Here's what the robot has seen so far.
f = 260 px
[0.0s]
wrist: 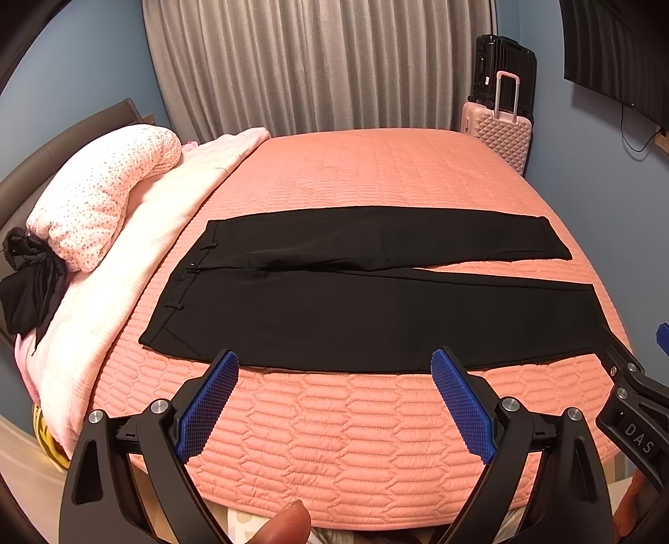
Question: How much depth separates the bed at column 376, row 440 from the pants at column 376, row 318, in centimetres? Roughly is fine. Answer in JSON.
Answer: {"answer_cm": 12}

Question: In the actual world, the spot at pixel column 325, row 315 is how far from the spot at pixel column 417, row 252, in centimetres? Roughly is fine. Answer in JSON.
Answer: {"answer_cm": 22}

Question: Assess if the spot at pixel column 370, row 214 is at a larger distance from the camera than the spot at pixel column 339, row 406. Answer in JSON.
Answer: {"answer": true}

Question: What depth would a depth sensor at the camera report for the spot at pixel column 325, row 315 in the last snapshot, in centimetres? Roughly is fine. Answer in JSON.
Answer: {"answer_cm": 40}

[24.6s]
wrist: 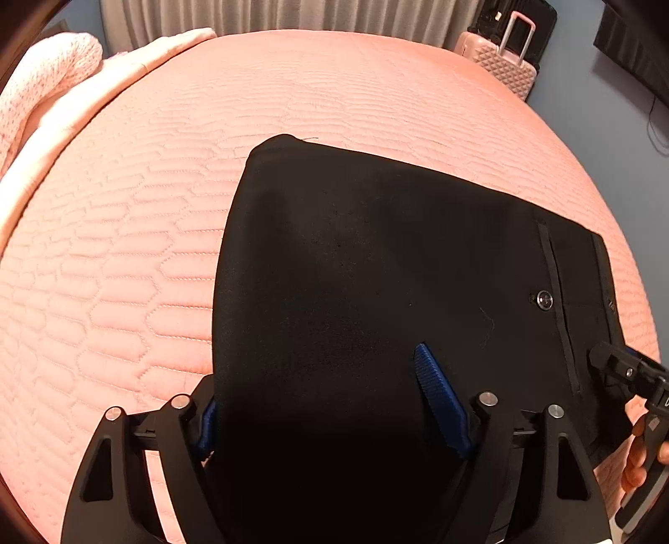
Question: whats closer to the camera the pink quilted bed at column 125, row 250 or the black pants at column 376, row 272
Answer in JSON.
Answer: {"answer": "black pants"}

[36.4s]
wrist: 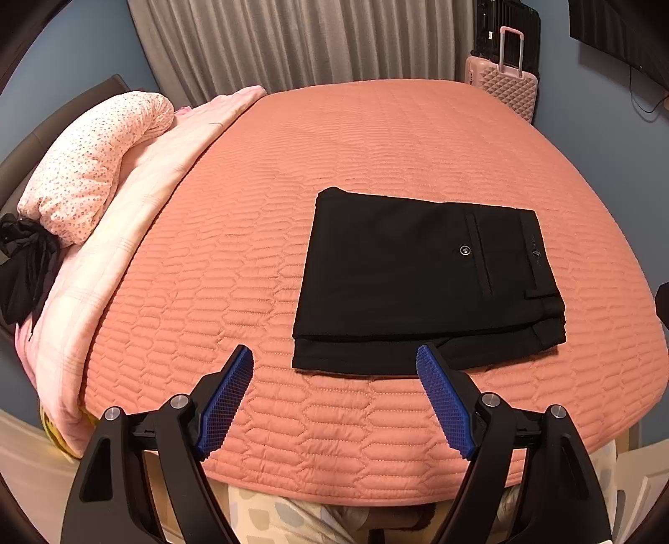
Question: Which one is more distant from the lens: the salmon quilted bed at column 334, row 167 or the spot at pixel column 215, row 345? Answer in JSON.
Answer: {"answer": "salmon quilted bed at column 334, row 167"}

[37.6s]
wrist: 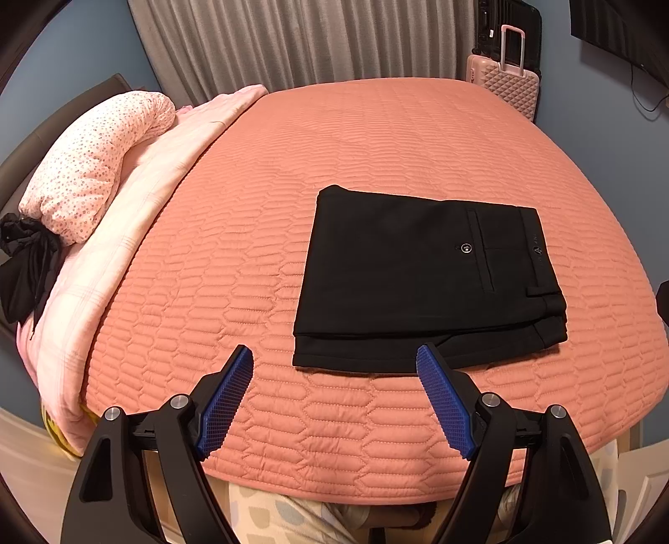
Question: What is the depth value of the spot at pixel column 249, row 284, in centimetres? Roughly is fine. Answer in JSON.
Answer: {"answer_cm": 35}

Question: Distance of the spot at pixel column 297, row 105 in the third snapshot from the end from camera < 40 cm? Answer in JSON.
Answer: {"answer": true}

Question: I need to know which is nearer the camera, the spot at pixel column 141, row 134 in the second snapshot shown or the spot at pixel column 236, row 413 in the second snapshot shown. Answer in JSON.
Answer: {"answer": "spot at pixel column 236, row 413 in the second snapshot shown"}

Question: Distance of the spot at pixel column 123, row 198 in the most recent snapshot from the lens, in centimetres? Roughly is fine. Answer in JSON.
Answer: {"answer_cm": 55}

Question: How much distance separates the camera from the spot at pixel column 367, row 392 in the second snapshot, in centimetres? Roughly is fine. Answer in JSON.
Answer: {"answer_cm": 10}

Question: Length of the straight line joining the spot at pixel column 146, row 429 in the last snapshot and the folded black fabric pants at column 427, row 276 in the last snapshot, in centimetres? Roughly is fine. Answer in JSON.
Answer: {"answer_cm": 29}

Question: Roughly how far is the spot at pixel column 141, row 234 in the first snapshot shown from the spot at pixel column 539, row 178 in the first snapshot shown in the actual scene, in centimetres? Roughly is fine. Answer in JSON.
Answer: {"answer_cm": 186}

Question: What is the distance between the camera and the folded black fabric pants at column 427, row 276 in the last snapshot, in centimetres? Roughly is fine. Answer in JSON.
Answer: {"answer_cm": 29}

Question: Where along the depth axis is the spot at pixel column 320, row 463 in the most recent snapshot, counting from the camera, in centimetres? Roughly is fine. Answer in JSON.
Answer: {"answer_cm": 21}

